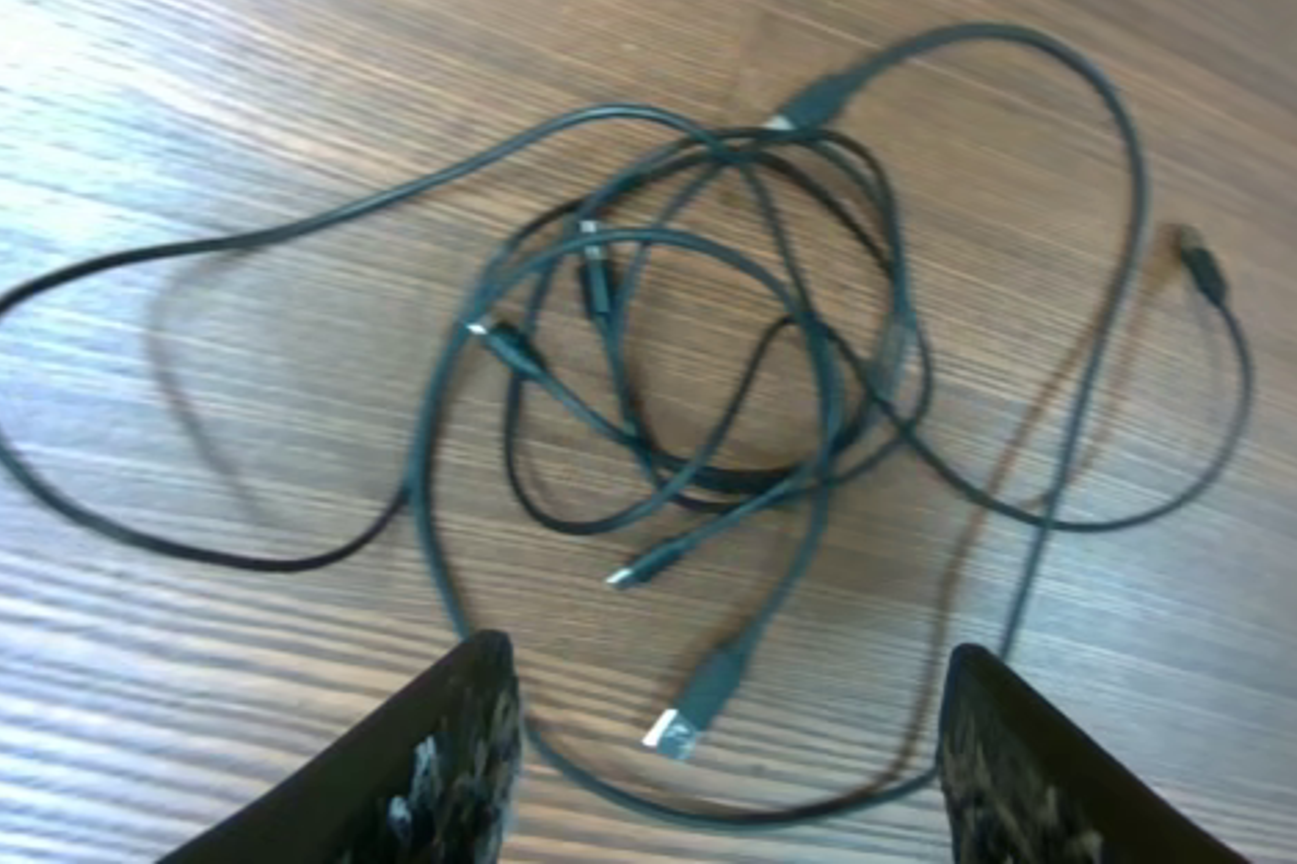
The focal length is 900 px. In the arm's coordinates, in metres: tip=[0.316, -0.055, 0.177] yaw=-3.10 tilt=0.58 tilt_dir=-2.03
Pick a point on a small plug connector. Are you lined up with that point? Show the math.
Small plug connector: pixel (718, 674)
Going straight down, the gripper lands at: (555, 502)
Gap right in the image ~ 0.052 m
Gap up in the image ~ -0.056 m
Image right, in the arm's axes = (cos(yaw), sin(yaw)) = (cos(-3.10), sin(-3.10)) = (-0.999, -0.042)
Image up, in the arm's axes = (-sin(yaw), cos(yaw)) = (0.042, -0.999)
Move = gap right * image right + gap up * image up = 0.052 * (-0.999, -0.042) + (-0.056) * (0.042, -0.999) = (-0.054, 0.054) m
Goal = tip + move = (0.316, -0.055) + (-0.054, 0.054) = (0.262, -0.001) m
Distance to move = sqrt((-0.054)**2 + 0.054**2) = 0.076 m
Lined up (within 0.02 m)? 0.076 >= 0.02, so no
